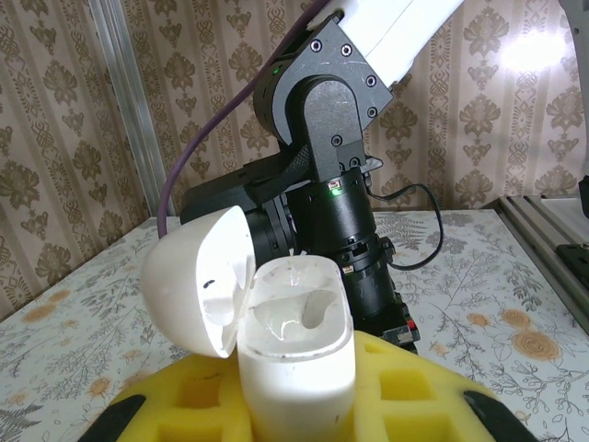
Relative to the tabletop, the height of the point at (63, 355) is 0.0 inches.
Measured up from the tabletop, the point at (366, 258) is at 5.8 inches.
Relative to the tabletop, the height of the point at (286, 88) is 10.3 inches.
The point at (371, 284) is 5.1 inches above the tabletop.
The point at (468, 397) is 8.6 inches above the tabletop.
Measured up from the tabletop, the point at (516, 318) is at 0.0 inches.
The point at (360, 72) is 10.4 inches above the tabletop.
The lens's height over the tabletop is 10.7 inches.
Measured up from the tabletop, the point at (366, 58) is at 10.7 inches.
